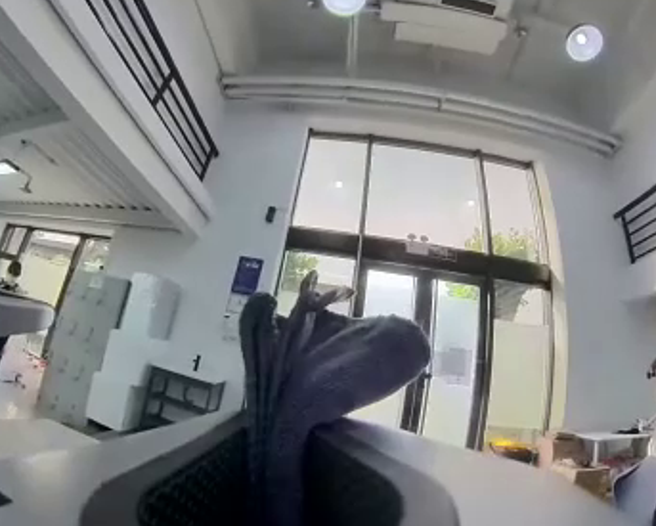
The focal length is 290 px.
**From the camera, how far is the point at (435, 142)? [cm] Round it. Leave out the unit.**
408

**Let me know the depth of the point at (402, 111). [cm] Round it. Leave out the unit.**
393

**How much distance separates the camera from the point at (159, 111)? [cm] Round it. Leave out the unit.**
245

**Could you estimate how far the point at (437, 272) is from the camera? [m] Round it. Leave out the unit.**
3.47

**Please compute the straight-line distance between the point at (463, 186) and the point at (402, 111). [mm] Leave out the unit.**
1348

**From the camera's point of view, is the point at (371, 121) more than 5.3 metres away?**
no

